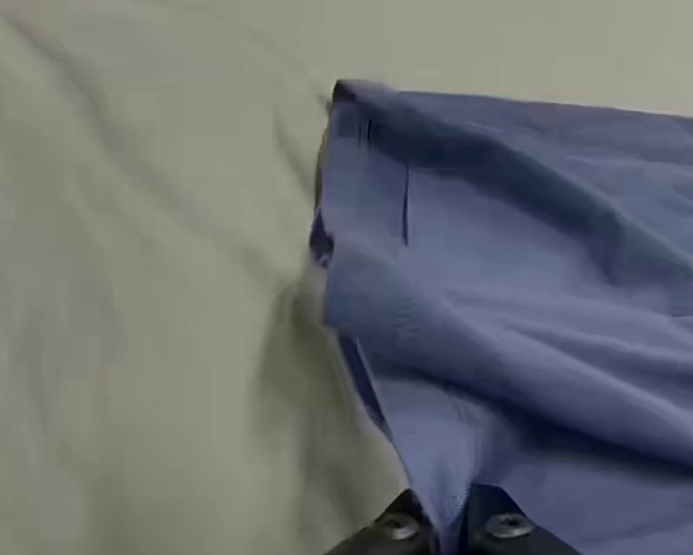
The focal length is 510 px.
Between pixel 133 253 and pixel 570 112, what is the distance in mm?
245

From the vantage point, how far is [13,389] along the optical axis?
18.2cm

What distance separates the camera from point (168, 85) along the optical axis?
282mm

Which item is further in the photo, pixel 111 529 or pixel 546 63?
pixel 546 63

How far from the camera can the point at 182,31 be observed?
0.32m

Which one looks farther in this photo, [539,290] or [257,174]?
[257,174]

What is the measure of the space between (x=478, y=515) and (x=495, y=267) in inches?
4.86

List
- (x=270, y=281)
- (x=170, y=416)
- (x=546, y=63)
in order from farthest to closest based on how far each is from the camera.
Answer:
1. (x=546, y=63)
2. (x=270, y=281)
3. (x=170, y=416)

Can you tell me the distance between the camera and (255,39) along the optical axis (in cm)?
31.0

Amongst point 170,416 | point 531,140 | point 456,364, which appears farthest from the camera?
point 531,140

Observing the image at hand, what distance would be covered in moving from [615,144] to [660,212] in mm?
58

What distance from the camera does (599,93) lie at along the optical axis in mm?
290

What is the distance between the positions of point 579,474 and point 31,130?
326 mm

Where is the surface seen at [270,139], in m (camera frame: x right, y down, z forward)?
(-0.040, -0.069, 0.255)

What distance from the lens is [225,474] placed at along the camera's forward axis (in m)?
0.17

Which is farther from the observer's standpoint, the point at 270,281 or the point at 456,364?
the point at 270,281

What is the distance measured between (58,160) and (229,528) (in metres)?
0.21

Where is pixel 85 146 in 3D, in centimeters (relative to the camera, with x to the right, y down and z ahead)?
(-14.5, -6.9, 25.5)

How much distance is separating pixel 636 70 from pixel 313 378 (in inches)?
12.43

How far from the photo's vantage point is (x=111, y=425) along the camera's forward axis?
176mm

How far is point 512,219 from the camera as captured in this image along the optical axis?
0.695ft

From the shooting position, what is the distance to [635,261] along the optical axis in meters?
0.20

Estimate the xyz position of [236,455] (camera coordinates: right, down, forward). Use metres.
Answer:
(-0.040, 0.062, 0.172)
